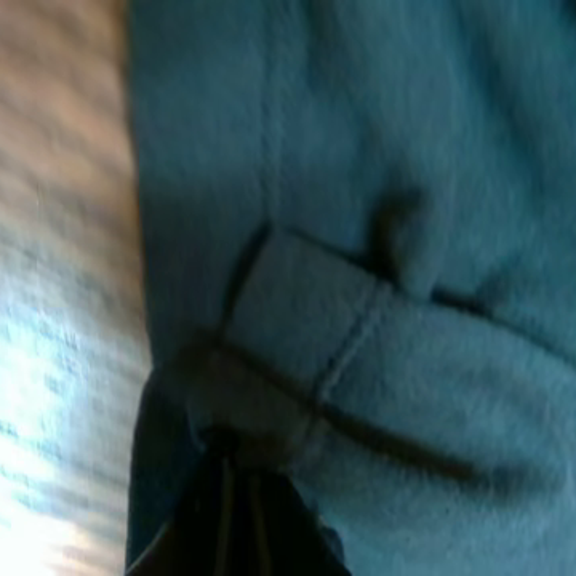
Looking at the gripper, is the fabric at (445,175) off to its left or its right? I'd say right.
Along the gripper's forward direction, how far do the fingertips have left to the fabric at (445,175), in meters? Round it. 0.02 meters.
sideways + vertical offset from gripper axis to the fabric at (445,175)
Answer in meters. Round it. Shift 0.04 meters to the right and 0.05 meters up.
